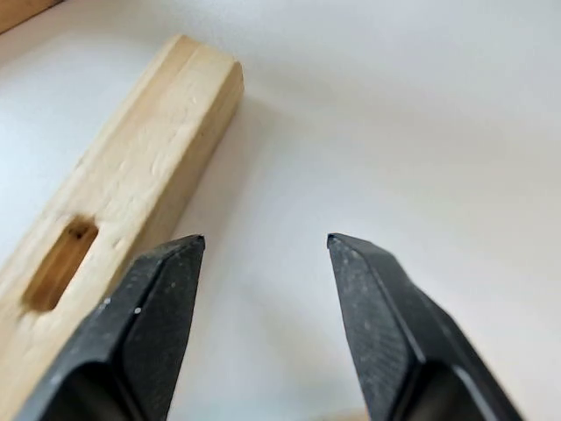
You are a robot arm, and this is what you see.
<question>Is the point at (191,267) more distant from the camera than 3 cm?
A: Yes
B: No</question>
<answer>A: Yes</answer>
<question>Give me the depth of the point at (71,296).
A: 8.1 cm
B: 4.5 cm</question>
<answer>A: 8.1 cm</answer>
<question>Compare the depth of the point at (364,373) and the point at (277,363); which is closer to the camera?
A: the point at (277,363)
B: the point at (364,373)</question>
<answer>B: the point at (364,373)</answer>
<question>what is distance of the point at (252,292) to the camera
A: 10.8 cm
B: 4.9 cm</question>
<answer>A: 10.8 cm</answer>
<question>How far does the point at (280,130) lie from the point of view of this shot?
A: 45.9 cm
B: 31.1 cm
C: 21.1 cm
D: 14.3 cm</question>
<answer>D: 14.3 cm</answer>
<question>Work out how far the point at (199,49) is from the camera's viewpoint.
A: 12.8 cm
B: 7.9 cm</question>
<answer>A: 12.8 cm</answer>
